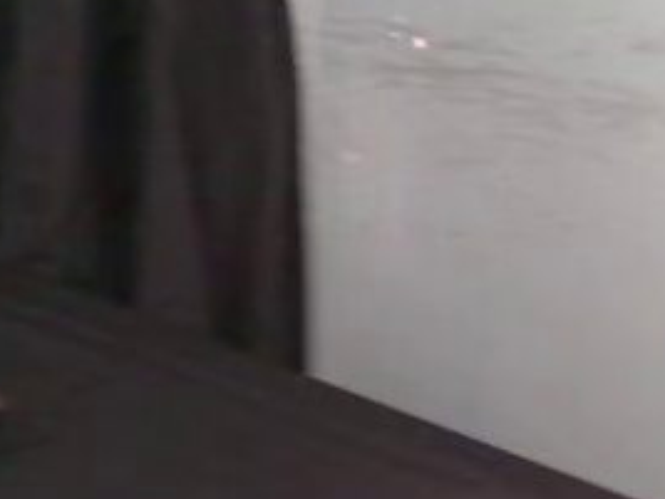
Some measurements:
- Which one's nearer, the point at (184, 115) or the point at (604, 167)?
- the point at (604, 167)
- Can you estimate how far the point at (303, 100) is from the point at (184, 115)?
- 4.5 in
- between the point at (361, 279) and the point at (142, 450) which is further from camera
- the point at (361, 279)
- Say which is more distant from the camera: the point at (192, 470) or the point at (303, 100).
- the point at (303, 100)
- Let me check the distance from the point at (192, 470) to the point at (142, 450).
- 1.5 in
